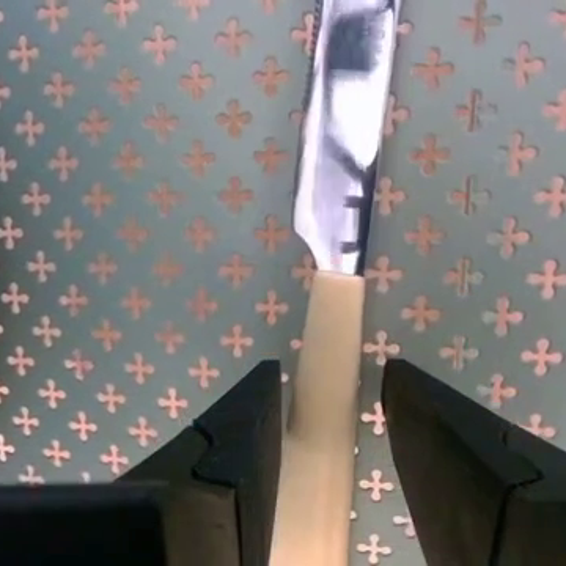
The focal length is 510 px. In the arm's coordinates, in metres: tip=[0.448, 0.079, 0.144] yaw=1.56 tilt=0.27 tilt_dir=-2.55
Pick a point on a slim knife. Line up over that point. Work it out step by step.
Slim knife: pixel (341, 126)
Going straight down, the gripper lands at: (330, 376)
Error right in the image ≈ 0.002 m
Error up in the image ≈ 0.050 m
Image right, in the arm's axes = (cos(yaw), sin(yaw)) = (cos(1.56), sin(1.56)) = (0.011, 1.000)
Image up, in the arm's axes = (-sin(yaw), cos(yaw)) = (-1.000, 0.011)
Move = error right × image right + error up × image up = 0.002 × (0.011, 1.000) + 0.050 × (-1.000, 0.011) = (-0.050, 0.003) m
Goal = tip + move = (0.448, 0.079) + (-0.050, 0.003) = (0.398, 0.082) m
Length of the move = √((-0.050)² + 0.003²) = 0.050 m
Lined up before the move (within 0.02 m)? 0.050 ≥ 0.02, so no
